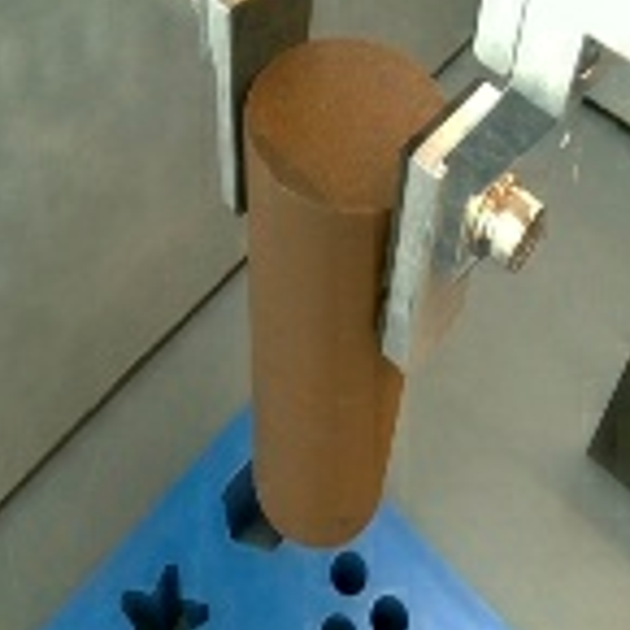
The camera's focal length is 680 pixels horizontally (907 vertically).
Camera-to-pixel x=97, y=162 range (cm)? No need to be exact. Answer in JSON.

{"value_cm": 45}

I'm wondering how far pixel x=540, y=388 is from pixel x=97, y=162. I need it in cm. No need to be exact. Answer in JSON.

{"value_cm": 31}

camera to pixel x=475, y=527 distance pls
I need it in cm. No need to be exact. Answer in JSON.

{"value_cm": 41}

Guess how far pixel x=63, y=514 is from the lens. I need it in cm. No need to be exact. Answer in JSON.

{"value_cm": 41}

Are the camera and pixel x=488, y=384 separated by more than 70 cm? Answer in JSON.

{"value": false}

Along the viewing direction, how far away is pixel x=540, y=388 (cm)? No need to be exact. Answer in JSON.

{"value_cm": 46}

